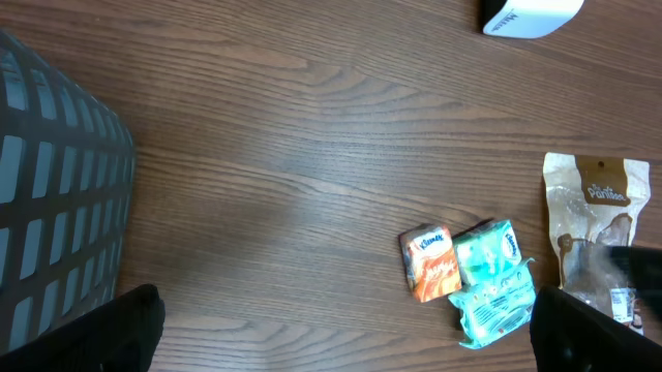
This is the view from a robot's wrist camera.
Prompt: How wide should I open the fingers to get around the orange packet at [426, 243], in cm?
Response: Close to 5.5 cm.

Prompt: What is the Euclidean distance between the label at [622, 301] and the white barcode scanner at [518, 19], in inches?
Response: Around 14.0 in.

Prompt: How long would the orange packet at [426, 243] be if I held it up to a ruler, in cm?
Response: It's 8.0 cm long.

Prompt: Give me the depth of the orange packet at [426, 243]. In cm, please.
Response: Depth: 36.2 cm.

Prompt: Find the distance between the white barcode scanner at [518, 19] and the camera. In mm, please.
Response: Looks like 366 mm.

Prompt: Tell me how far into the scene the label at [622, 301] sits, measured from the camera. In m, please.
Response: Its depth is about 0.400 m.

